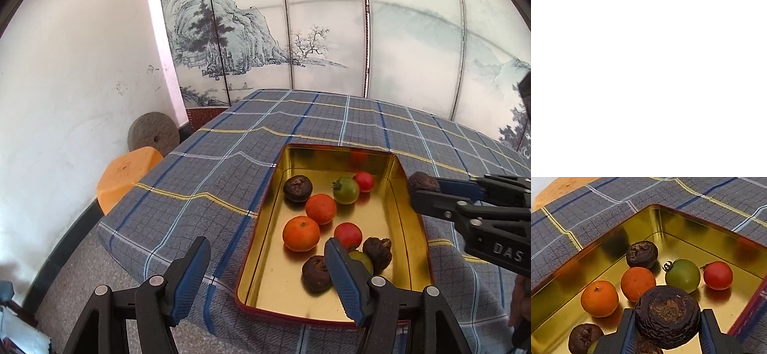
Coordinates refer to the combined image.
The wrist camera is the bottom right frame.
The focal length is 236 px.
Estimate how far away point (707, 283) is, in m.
0.24
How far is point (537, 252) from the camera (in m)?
0.34
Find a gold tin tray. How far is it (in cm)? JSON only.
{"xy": [547, 340], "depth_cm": 22.4}
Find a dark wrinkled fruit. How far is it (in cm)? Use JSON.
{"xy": [668, 321], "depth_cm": 11.0}
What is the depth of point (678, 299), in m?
0.12
